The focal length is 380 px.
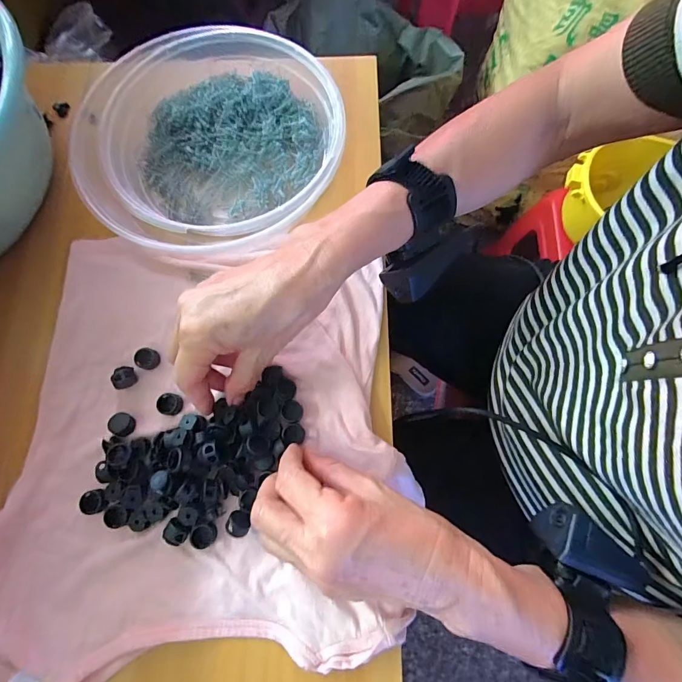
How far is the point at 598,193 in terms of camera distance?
62.0cm

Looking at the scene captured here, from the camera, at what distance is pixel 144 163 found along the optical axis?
354 millimetres

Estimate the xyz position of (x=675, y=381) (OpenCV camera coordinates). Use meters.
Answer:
(0.175, 0.021, 0.200)

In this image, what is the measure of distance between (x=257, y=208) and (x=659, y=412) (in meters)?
0.320

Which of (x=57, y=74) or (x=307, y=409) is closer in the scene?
(x=307, y=409)

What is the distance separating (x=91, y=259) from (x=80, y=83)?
21.9cm

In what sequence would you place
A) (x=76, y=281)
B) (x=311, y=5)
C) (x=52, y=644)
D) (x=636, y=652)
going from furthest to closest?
(x=311, y=5) > (x=76, y=281) > (x=52, y=644) > (x=636, y=652)

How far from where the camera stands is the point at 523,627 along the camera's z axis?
210mm

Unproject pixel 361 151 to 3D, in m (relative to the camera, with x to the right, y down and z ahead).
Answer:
(0.027, -0.254, 0.512)

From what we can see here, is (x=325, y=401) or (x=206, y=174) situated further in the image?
(x=206, y=174)

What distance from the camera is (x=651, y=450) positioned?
0.684 feet

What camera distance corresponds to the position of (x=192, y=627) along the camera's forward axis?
261mm

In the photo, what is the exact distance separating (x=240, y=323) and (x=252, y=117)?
233mm

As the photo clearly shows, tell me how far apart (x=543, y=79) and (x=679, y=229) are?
0.439 feet

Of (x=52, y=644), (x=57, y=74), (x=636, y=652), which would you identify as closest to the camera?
(x=636, y=652)

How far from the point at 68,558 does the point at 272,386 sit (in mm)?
188

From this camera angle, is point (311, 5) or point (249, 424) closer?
point (249, 424)

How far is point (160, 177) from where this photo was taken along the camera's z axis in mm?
348

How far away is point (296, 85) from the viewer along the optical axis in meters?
0.359

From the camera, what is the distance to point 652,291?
0.715 feet

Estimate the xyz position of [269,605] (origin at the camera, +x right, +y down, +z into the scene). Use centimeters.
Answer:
(-4.9, 18.1, 26.2)

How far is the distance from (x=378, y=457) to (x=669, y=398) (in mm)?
175

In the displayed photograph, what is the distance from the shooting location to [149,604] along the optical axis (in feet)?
0.875
